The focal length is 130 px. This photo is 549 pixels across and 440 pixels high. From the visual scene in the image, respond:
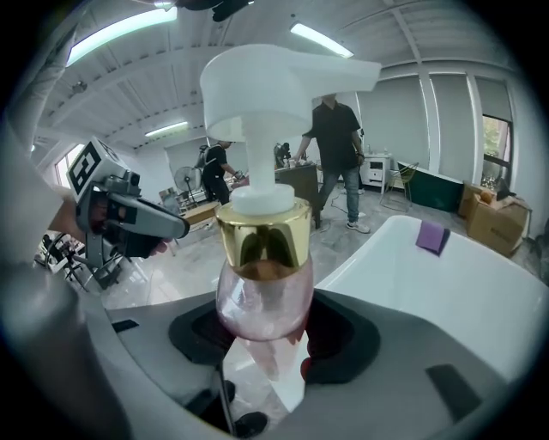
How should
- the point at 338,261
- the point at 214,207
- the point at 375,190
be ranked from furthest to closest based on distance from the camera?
1. the point at 375,190
2. the point at 214,207
3. the point at 338,261

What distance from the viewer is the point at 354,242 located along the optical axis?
4.028 ft

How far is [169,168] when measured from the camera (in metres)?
3.728

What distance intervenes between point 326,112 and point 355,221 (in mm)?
1261

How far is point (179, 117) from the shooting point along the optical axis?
95.63 inches

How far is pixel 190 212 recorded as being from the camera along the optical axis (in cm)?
175.0

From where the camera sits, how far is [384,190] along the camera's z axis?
7.729 feet

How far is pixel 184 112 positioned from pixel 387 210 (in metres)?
4.901

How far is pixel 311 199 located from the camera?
139.0cm

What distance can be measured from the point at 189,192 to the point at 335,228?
4.553 m

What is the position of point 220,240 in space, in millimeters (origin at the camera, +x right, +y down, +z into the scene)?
(-814, 299, 1820)

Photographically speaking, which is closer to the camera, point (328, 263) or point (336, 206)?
point (328, 263)

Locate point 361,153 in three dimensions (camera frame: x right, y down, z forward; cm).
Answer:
(93.5, -72.0, 116.4)

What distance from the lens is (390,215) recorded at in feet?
5.010

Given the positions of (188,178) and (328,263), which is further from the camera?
(188,178)

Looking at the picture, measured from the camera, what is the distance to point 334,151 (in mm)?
1190

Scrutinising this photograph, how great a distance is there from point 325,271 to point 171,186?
5.404 metres

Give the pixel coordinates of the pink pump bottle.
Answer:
[262, 293]
